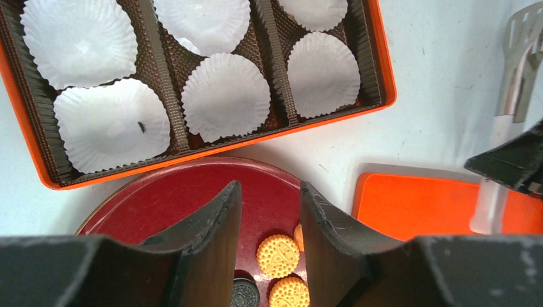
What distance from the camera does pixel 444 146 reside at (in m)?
0.36

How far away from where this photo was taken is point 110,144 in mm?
264

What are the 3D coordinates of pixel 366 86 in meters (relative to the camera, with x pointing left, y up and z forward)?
(-0.104, 0.076, 0.304)

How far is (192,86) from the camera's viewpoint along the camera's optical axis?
264 mm

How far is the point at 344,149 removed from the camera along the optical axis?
1.077 feet

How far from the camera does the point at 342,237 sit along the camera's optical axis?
0.07 m

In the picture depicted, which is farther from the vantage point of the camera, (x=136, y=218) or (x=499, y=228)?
(x=499, y=228)

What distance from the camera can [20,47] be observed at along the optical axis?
0.705 ft

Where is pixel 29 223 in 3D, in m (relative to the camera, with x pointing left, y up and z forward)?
(0.229, -0.065, 0.257)

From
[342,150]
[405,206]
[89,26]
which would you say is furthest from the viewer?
[405,206]

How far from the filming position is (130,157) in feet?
0.87

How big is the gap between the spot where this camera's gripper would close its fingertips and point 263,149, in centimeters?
15.8

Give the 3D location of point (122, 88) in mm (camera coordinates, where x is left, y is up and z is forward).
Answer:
(142, 62, 257)

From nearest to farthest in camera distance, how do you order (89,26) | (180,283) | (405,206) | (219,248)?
(180,283) < (219,248) < (89,26) < (405,206)

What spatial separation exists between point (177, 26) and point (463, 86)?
0.36 m

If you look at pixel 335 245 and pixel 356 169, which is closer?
pixel 335 245

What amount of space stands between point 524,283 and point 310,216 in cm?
7.7

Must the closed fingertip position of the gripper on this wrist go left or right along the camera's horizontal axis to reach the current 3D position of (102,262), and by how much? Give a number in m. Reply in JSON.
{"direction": "left", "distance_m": 0.020}

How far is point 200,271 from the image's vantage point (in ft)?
0.21

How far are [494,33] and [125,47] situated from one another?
457 millimetres

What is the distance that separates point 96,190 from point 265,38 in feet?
0.73

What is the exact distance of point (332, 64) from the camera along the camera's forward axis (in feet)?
1.02

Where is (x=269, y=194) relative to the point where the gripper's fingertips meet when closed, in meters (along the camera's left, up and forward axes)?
(0.003, -0.027, 0.157)

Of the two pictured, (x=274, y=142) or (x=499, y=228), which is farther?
(x=499, y=228)

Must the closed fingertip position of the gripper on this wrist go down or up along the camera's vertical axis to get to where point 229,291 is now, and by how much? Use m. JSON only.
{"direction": "down", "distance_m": 0.036}

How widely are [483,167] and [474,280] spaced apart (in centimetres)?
36.9

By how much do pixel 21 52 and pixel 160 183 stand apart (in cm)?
15.2
